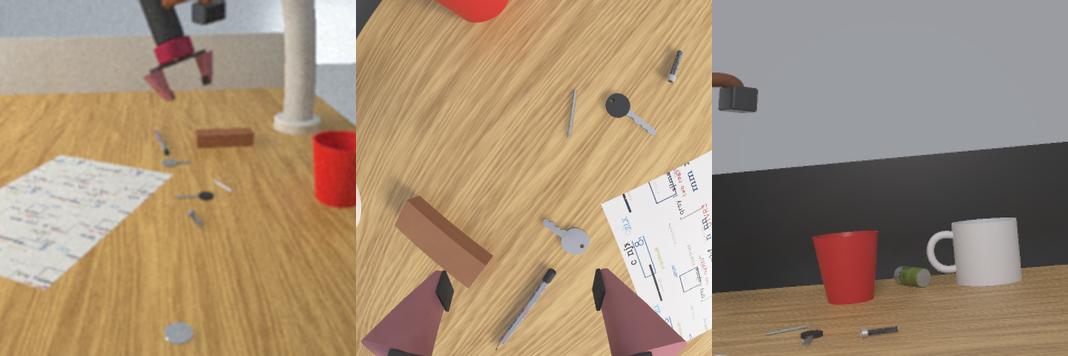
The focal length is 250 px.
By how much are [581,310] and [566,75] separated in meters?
0.231

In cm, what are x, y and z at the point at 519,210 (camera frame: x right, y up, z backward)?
(-1.3, -3.0, -23.0)

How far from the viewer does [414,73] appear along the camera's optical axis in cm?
23.2

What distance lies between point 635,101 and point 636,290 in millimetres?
183

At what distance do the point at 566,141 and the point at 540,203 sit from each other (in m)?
0.060

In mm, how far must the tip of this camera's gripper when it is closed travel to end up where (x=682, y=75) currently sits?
221

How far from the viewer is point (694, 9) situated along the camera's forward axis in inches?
7.07

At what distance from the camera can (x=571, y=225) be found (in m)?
0.224

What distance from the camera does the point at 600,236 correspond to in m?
0.221

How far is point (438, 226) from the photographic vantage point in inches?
8.75

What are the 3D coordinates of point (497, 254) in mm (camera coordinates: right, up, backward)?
(-36, -75, -239)

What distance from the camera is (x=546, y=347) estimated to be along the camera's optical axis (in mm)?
244

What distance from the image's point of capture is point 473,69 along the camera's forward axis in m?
0.222

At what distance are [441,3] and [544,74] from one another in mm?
113

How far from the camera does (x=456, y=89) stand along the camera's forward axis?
0.227 m

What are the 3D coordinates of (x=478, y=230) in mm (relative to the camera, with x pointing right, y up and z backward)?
(-55, -51, -239)

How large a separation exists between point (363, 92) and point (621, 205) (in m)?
0.316

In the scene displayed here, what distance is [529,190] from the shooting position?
0.227 metres

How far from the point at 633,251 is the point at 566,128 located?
0.131m
